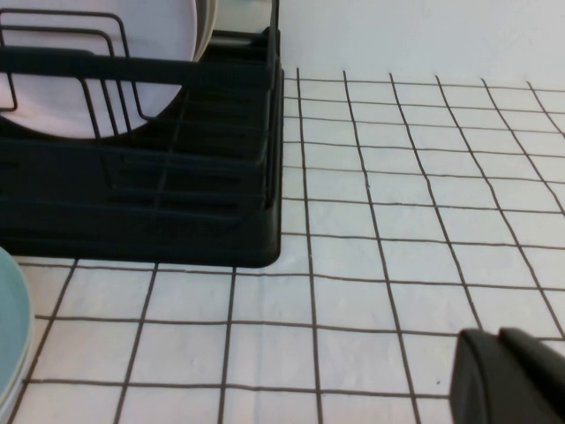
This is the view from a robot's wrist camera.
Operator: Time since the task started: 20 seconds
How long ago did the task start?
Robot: The task started 20 seconds ago.
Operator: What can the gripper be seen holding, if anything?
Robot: Nothing that can be seen
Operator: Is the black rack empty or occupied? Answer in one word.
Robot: Occupied
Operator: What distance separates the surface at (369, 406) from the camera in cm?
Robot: 30.4 cm
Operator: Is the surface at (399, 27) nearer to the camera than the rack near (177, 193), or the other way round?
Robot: the rack near (177, 193)
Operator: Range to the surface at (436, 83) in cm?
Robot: 61.4 cm
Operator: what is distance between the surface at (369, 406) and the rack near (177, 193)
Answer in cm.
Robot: 18.4 cm
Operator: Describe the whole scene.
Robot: A black rack holding white, plate-like items stands on a surface of white tiles with dark grout lines. Part of a rounded light-blue object shows at the left edge, and a dark gripper part shows at the bottom right.
